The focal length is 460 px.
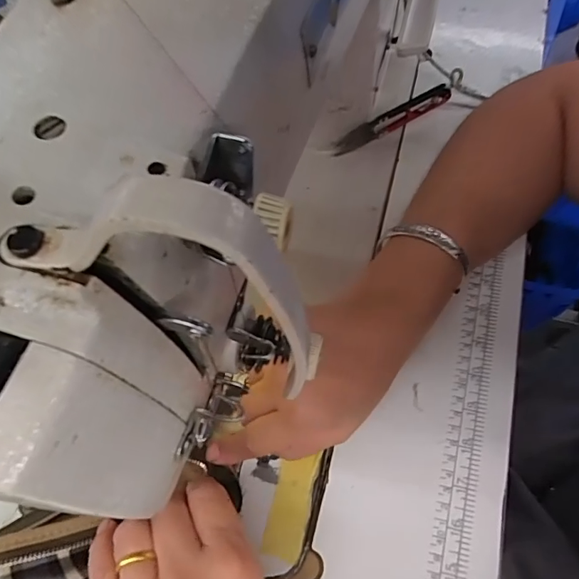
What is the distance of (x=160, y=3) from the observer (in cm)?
14.4

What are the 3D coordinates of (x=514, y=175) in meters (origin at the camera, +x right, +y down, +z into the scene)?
(0.146, -0.072, 0.307)

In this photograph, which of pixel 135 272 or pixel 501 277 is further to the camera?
pixel 501 277

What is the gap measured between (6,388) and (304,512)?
22.6 centimetres

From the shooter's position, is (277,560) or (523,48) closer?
(277,560)

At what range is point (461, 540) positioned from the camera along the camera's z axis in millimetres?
262

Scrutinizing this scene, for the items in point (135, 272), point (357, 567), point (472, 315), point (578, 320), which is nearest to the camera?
point (135, 272)

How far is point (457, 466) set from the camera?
0.284 meters

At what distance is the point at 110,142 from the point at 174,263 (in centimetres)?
3.2

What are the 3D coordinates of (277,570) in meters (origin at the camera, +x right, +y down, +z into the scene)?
(-0.007, 0.168, 0.259)

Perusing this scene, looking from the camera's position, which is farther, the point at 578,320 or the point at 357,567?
the point at 578,320

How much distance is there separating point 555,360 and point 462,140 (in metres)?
0.919

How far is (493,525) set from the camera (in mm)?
265

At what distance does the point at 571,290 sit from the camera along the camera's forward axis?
0.786 metres

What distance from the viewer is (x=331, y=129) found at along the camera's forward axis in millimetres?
390

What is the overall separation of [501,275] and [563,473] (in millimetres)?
205

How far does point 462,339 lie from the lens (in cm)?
32.5

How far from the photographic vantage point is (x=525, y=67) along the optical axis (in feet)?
1.929

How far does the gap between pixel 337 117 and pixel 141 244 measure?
1.005 feet

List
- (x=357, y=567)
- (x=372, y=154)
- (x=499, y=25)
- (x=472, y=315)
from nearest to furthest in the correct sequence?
(x=357, y=567) < (x=472, y=315) < (x=372, y=154) < (x=499, y=25)

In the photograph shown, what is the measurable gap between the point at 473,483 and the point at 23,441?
27.0cm

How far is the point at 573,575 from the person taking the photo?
31.3cm

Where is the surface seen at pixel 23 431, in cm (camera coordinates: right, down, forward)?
(-5.3, 2.9, 9.0)
